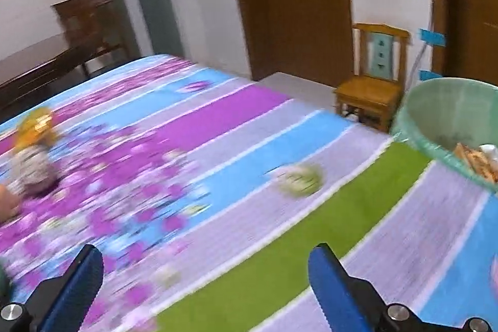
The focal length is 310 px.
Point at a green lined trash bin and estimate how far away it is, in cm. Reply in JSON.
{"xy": [436, 87], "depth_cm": 33.5}
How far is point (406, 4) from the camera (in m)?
1.026
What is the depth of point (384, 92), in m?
1.187
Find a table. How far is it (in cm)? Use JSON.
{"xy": [258, 301], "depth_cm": 16.8}
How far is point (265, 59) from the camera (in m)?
2.198
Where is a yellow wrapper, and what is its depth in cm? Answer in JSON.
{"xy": [36, 122], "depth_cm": 37.6}
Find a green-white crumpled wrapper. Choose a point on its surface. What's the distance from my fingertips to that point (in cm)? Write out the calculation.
Where the fingertips would meet: pixel (204, 244), depth ≈ 13.1 cm
Green-white crumpled wrapper: pixel (301, 180), depth ≈ 24.3 cm
Forward = object depth - fingertip depth = 24.3 - 13.1 = 11.2 cm
Right of the fingertips ≈ 7.7 cm
Down from the fingertips ≈ -2.1 cm
Total distance = sqrt(forward^2 + right^2 + down^2) = sqrt(11.2^2 + 7.7^2 + (-2.1)^2) = 13.8 cm
